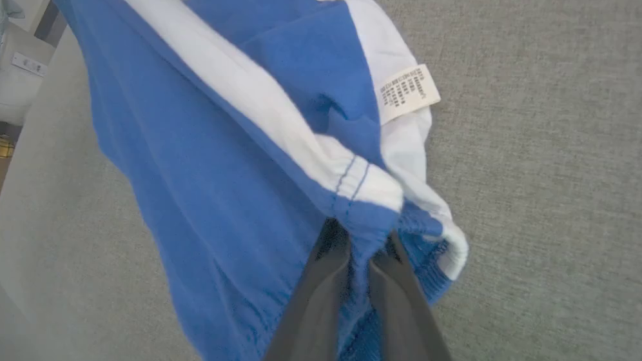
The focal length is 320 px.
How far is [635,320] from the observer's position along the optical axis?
0.309ft

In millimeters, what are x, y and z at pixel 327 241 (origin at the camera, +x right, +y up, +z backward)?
(2, -16, -86)

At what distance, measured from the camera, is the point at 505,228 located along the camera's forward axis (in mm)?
120

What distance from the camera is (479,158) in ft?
0.426

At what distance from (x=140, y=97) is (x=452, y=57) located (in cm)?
13.7

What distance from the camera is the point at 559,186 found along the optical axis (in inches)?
4.45

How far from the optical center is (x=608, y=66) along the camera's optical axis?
0.114 metres

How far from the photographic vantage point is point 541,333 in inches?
4.23

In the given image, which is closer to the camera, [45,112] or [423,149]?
[423,149]

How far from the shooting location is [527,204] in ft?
0.386

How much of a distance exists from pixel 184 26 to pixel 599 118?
0.160 m

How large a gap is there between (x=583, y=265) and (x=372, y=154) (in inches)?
3.41

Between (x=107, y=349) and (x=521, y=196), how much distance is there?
0.292 m

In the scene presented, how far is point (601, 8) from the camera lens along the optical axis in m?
0.120

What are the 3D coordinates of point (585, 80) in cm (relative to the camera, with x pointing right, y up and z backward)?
(10.4, 4.0, -11.7)

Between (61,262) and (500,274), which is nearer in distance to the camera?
(500,274)

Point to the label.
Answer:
(408, 93)

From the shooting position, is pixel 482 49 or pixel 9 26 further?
pixel 9 26
